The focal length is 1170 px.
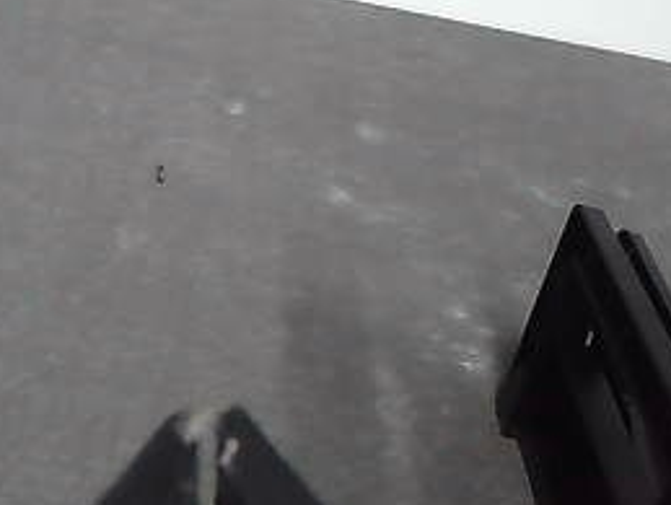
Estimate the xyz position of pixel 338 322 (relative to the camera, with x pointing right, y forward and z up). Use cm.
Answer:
(0.1, 41.4, -2.4)

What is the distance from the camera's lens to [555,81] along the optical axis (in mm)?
680

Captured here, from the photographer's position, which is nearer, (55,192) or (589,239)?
(589,239)

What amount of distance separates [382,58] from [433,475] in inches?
13.50

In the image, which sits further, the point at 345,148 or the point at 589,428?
the point at 345,148

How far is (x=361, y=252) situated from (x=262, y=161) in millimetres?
74

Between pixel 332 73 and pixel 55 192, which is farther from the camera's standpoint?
pixel 332 73

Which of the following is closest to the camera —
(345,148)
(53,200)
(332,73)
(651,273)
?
(651,273)

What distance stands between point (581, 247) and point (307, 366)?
96mm

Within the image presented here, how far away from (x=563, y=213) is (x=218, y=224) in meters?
0.17

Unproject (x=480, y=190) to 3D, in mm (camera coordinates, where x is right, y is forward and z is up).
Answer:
(64, 535, 28)

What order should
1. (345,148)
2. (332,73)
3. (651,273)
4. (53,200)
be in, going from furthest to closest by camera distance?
1. (332,73)
2. (345,148)
3. (53,200)
4. (651,273)

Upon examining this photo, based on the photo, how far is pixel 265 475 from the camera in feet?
0.35

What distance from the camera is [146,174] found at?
0.47 m

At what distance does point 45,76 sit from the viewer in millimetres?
532

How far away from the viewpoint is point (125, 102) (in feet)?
1.73

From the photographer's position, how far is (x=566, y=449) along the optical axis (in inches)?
13.55

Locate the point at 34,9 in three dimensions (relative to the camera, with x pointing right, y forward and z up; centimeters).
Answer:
(-15.8, 59.9, 12.8)

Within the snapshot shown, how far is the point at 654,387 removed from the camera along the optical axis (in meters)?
0.29

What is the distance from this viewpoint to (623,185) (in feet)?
1.89

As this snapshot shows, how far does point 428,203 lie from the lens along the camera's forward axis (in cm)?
51.2

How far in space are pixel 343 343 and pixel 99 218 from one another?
105mm

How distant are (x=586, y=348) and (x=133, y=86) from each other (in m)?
0.28
